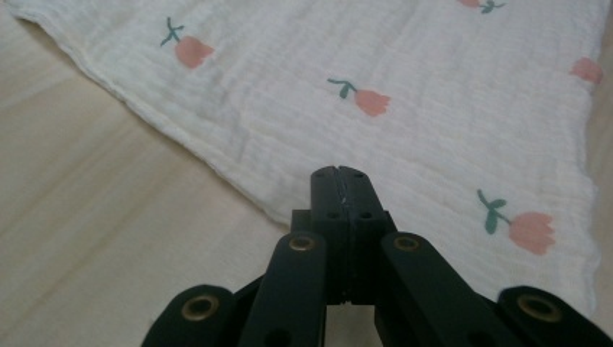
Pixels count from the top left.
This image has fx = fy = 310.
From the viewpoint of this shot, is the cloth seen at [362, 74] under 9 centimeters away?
nope
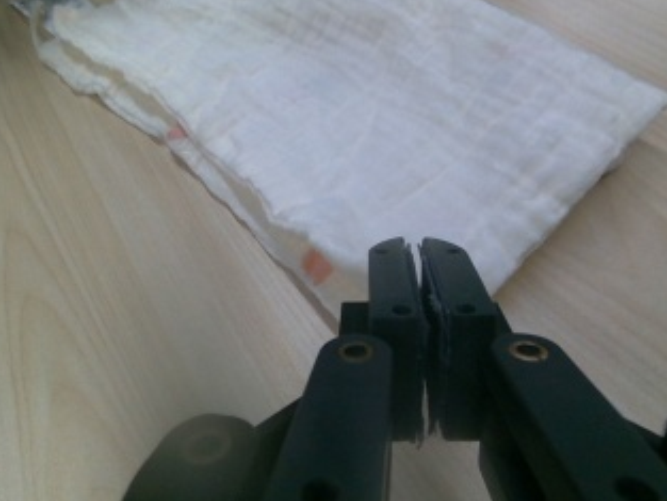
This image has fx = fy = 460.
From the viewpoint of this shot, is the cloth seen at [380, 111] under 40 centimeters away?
yep
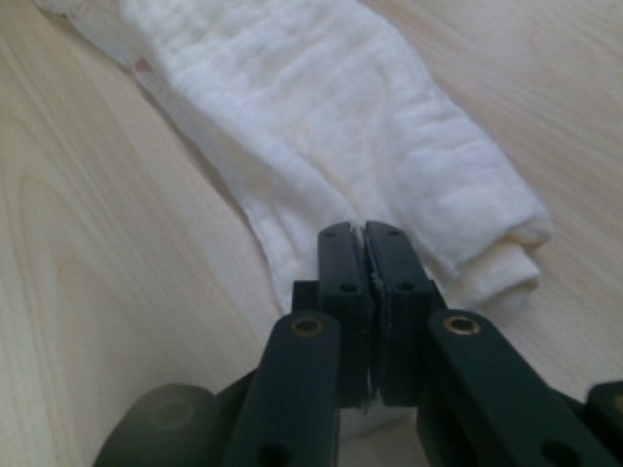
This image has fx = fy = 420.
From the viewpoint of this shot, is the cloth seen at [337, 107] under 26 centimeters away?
yep
